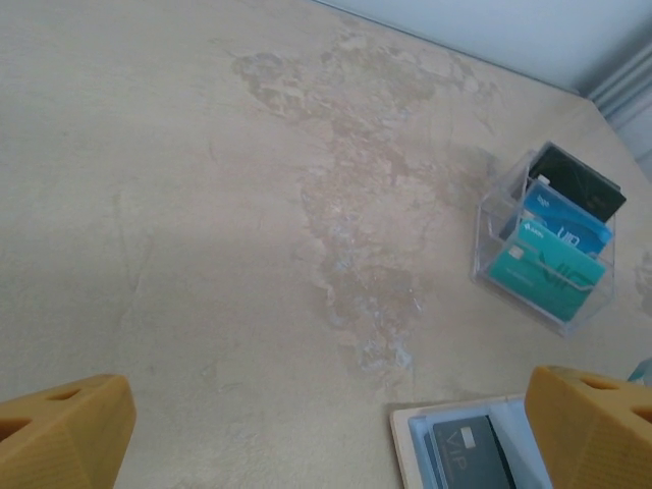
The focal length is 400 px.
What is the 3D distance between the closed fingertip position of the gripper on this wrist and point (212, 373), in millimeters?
130

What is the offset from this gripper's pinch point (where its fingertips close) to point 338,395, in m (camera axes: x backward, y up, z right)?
(-0.135, -0.054, 0.009)

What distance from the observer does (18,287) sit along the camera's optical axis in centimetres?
18.7

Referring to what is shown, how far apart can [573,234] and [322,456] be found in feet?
0.912

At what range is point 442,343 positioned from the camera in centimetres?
28.0

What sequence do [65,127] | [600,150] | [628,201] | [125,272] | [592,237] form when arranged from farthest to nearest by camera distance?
[600,150], [628,201], [592,237], [65,127], [125,272]

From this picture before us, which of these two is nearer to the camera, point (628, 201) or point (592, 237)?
point (592, 237)

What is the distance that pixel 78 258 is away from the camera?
0.206 m

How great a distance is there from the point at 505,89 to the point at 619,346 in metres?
0.371

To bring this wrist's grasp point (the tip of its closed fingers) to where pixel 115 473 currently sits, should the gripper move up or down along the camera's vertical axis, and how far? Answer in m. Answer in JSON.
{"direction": "down", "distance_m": 0.017}

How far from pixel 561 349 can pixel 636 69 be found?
0.637 metres

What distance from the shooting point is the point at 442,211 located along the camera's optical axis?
0.356 metres

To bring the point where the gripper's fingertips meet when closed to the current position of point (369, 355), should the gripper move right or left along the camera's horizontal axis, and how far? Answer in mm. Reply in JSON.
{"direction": "right", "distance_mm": 29}

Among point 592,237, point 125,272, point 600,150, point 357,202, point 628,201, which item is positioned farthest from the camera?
point 600,150

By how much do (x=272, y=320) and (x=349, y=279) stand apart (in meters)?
0.066

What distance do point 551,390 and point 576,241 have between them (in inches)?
12.10

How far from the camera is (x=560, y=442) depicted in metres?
0.081

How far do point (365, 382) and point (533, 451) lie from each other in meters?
0.128

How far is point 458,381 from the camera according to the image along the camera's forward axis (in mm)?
269

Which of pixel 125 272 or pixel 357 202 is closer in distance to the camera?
pixel 125 272

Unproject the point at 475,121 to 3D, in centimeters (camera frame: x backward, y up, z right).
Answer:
(-47.1, 14.3, 18.3)

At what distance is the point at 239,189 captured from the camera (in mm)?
272

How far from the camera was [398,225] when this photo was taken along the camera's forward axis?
0.322m

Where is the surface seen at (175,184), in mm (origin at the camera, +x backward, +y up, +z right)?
(-252, 36, -93)

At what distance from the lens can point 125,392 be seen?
9.2 centimetres

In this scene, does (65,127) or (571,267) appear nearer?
(65,127)

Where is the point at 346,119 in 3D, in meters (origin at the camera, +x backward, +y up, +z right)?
(-0.364, 0.112, 0.023)
